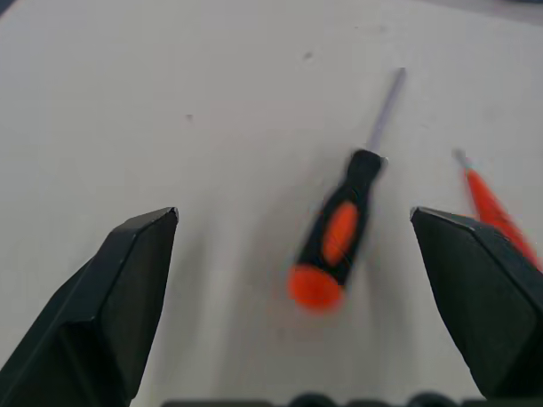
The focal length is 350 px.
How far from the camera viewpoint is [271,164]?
7.26 inches

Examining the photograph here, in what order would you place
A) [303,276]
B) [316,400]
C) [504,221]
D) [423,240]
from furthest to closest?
[504,221]
[303,276]
[423,240]
[316,400]

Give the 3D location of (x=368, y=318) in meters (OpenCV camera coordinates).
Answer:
(0.040, 0.047, 0.145)

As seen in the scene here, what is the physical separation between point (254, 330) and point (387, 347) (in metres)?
0.053

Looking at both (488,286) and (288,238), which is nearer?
(488,286)

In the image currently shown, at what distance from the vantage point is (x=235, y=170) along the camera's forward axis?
7.06 inches

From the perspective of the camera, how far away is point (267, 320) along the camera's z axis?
14.1cm

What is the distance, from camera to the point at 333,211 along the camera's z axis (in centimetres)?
15.8

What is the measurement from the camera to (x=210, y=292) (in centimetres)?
14.4

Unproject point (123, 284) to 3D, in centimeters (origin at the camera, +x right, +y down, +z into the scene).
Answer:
(-2.8, 1.5, 6.5)

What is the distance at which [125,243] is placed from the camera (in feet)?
0.234

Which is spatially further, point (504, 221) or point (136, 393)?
point (504, 221)

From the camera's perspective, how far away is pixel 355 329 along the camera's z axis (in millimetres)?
142

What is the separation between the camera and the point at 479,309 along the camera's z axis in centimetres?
7.2

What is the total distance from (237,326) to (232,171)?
0.077m

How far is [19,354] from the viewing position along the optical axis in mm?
56

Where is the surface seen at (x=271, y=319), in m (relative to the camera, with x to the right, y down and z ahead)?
(0.000, 0.047, 0.142)

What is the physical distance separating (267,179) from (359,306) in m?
0.074

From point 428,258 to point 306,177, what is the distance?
0.309 feet

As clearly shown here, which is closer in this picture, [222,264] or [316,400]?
[316,400]

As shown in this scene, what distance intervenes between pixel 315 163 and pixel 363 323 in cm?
8.4

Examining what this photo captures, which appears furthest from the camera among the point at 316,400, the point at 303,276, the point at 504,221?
the point at 504,221

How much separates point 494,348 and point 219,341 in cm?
9.5
